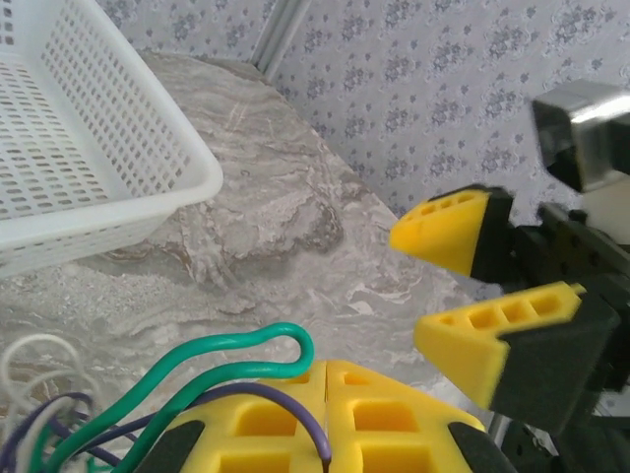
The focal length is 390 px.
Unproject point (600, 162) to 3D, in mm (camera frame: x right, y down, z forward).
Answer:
(117, -31, 160)

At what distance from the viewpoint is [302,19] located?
0.743 meters

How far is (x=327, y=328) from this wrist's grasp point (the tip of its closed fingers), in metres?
0.331

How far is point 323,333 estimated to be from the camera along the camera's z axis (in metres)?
0.411

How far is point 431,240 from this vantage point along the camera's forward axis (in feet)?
0.801

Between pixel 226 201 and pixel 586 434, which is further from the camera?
pixel 226 201

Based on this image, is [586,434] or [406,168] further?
[406,168]

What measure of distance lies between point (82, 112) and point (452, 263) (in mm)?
394

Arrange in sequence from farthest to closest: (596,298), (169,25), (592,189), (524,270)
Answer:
(169,25) > (524,270) > (592,189) > (596,298)

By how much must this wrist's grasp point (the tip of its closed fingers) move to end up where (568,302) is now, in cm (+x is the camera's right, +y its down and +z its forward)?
(9.2, -1.1, 5.1)

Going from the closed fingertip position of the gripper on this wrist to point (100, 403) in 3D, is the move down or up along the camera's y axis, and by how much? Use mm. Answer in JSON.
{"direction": "down", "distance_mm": 80}

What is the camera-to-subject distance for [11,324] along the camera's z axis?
266mm

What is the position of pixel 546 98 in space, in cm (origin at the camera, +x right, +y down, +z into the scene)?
(10.6, -6.5, 17.8)

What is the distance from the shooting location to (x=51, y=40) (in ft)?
1.343

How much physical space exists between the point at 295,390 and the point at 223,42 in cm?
76.7

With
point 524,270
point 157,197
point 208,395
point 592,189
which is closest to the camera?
point 208,395

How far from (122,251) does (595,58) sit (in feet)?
2.055

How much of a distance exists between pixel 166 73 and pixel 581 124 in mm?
573

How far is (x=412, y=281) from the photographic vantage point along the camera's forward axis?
564mm

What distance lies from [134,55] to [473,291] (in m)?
0.613

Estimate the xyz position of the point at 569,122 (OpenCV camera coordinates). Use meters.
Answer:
(0.105, -0.048, 0.161)

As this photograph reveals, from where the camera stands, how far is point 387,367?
1.406ft

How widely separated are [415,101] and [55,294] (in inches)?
23.31

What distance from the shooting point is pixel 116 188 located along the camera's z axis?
1.232ft

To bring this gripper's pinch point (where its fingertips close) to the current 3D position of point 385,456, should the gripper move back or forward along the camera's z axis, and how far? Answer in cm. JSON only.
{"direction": "back", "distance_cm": 3.4}

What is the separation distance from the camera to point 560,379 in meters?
0.142
